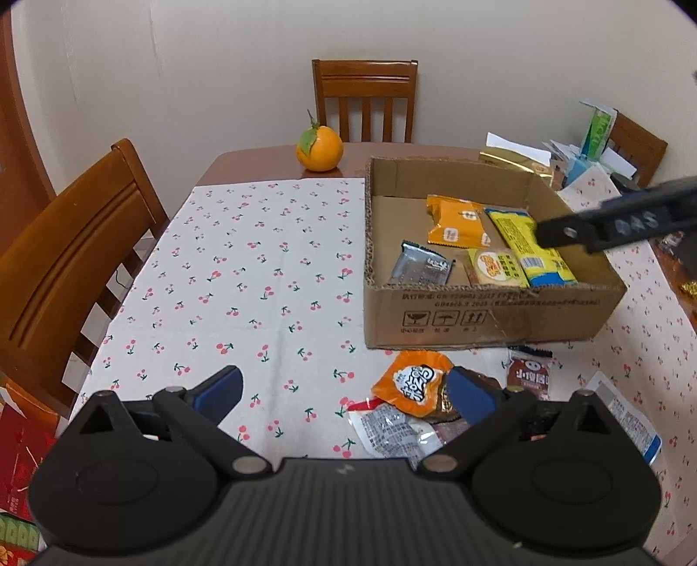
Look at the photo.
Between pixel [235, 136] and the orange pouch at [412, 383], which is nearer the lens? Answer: the orange pouch at [412, 383]
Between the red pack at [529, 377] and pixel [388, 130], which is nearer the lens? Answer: the red pack at [529, 377]
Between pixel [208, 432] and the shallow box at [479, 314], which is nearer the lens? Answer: pixel [208, 432]
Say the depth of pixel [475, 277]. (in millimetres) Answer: 295 mm
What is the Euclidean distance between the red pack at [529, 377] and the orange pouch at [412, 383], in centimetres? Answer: 10.9 cm
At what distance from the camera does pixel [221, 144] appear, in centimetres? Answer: 121.9 cm
